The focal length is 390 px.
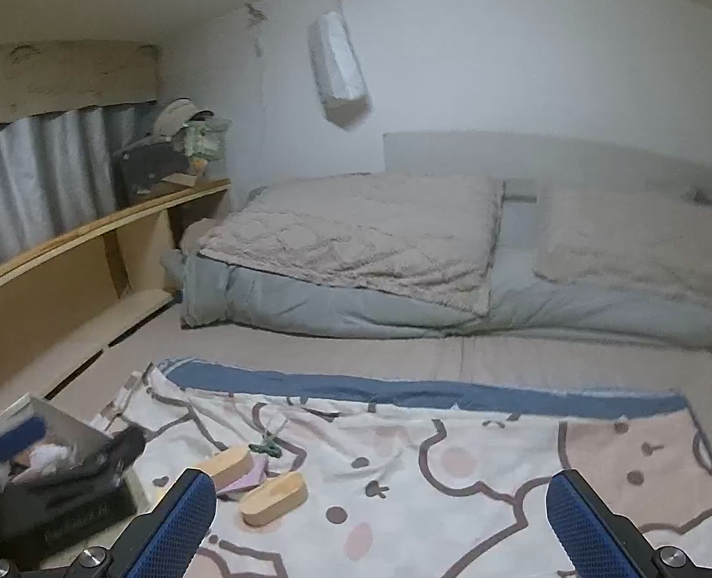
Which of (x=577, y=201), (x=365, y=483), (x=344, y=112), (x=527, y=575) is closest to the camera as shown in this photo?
(x=527, y=575)

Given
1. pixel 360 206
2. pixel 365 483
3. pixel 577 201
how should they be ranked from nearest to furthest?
pixel 365 483 → pixel 577 201 → pixel 360 206

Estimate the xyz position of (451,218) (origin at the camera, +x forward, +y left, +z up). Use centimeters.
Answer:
(88.9, -21.7, 16.9)

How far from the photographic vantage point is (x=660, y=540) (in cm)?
25.5

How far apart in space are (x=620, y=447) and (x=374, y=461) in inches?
12.90

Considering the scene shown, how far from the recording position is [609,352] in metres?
0.643

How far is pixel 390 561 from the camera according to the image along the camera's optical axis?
318 millimetres

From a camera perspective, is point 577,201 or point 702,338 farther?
point 577,201

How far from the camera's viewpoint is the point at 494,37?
36.46 inches

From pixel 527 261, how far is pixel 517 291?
103mm

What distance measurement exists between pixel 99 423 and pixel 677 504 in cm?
85.7

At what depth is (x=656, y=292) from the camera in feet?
2.130

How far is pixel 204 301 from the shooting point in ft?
2.908

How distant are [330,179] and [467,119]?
0.433 m

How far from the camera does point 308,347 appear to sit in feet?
2.646

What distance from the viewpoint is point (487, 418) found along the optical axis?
467 mm

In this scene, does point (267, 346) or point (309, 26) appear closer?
point (267, 346)

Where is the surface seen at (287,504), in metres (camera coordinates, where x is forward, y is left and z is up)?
(0.398, 0.083, -0.244)

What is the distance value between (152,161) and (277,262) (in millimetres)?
660

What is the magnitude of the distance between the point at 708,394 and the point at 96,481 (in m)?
0.803

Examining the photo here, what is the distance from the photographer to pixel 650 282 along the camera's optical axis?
0.659 meters

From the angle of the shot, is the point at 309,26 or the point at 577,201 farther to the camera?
the point at 309,26

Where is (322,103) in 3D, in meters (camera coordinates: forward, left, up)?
(1.145, 0.111, 0.591)
